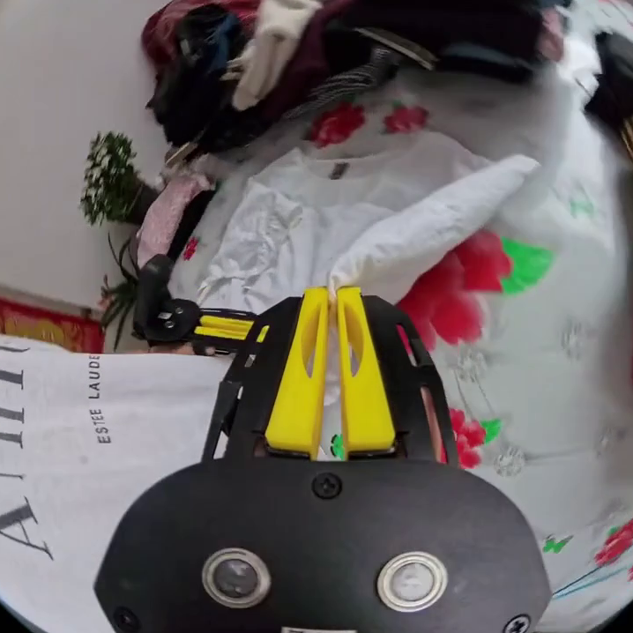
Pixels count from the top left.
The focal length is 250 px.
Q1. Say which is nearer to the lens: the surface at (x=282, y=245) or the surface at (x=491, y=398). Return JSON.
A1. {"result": "surface at (x=491, y=398)"}

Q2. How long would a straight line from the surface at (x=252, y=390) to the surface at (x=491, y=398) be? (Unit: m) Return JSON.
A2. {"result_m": 0.218}

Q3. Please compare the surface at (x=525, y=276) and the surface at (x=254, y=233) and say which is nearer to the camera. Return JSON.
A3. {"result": "surface at (x=525, y=276)"}

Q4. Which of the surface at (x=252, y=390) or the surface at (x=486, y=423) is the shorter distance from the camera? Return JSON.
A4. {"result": "surface at (x=252, y=390)"}

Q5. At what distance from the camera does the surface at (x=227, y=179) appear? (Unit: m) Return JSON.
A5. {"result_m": 0.559}

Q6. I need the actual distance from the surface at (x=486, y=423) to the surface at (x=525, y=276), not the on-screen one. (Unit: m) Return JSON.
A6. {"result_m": 0.140}

